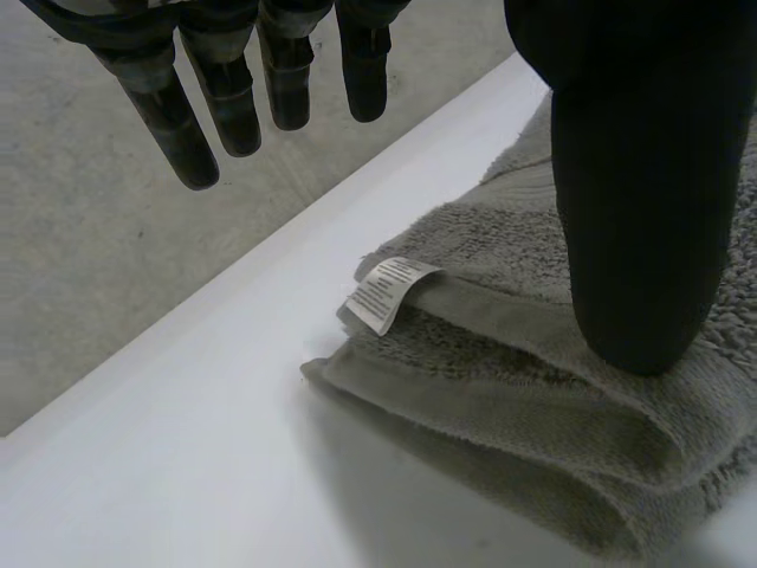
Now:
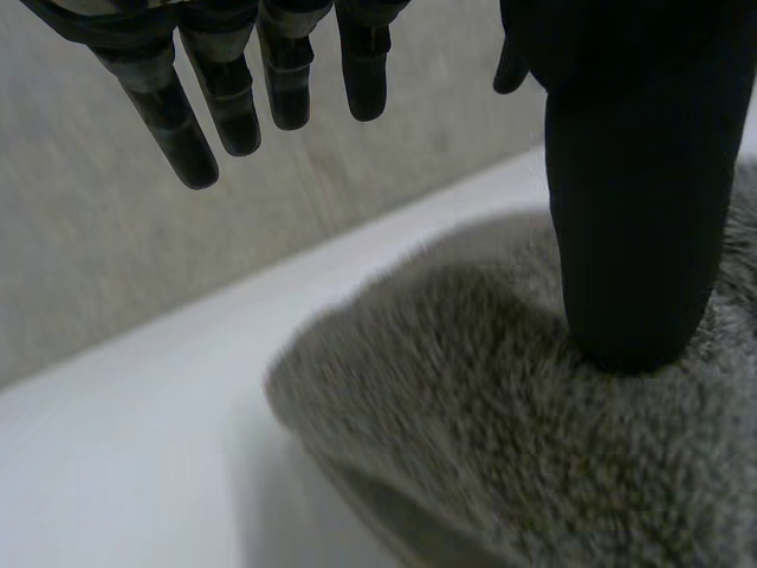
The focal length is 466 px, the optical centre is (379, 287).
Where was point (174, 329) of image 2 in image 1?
[177, 323]
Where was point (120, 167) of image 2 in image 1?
[84, 176]
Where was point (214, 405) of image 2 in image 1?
[230, 380]
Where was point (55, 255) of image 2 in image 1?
[43, 276]
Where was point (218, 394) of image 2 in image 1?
[231, 370]
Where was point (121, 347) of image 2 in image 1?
[131, 351]
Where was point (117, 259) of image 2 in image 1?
[106, 268]
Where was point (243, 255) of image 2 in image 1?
[227, 238]
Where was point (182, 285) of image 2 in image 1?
[176, 280]
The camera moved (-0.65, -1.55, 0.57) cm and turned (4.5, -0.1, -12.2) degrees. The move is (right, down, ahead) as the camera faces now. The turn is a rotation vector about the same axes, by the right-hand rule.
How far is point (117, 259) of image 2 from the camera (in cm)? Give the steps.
Same point in image 1: (106, 268)
Lens distortion: small
With the camera's turn undone = (106, 268) rotated by (-4.5, 0.1, 12.2) degrees = (115, 247)
Parallax in y = 247 − 259 = -12 px
Pixels from centre = 247 − 287 = -40 px
Depth = (focal length × move down − pixels from centre × move ahead) / parallax = (466 × (-1.55) − (-40) × 0.57) / (-12) = (-722.3 − (-22.8)) / (-12) = -699.5 / (-12) = 58.3 cm
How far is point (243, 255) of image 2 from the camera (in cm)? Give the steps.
Same point in image 1: (227, 238)
Lens distortion: small
With the camera's turn undone = (227, 238) rotated by (-4.5, 0.1, 12.2) degrees = (239, 244)
Parallax in y = 244 − 255 = -11 px
Pixels from centre = 244 − 287 = -43 px
Depth = (focal length × move down − pixels from centre × move ahead) / parallax = (466 × (-1.55) − (-43) × 0.57) / (-11) = (-722.3 − (-24.51)) / (-11) = -697.79 / (-11) = 63.4 cm
